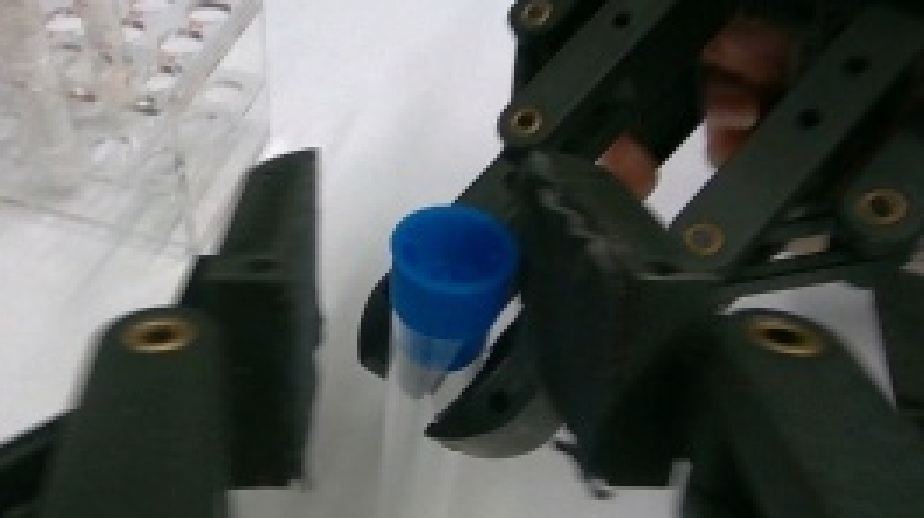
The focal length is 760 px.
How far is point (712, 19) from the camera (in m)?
0.138
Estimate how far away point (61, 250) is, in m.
0.296
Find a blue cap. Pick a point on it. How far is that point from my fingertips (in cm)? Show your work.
Where the fingertips would meet: at (418, 240), depth: about 11.4 cm
Blue cap: at (453, 250), depth: about 10.5 cm
Ahead = object depth - fingertip depth = 10.5 - 11.4 = -0.9 cm
Right of the fingertips: about 0.4 cm
Down from the fingertips: about 0.1 cm
Distance = sqrt(ahead^2 + right^2 + down^2) = sqrt((-0.9)^2 + 0.4^2 + 0.1^2) = 1.0 cm
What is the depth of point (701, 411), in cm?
6.6
